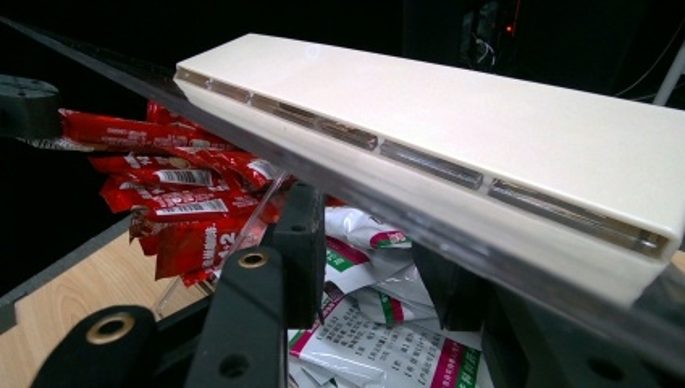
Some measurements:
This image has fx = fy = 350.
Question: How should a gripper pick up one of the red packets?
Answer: It should pinch one packet gently, since they look like thin, flexible wrappers lying on top of each other.

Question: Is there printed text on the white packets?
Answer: Yes, there is printed text on the white packets.

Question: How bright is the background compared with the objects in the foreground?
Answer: The background is very dark, while the objects in the foreground are lit much more brightly.

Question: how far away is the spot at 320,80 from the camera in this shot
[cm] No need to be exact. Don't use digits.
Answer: Eighteen centimetres.

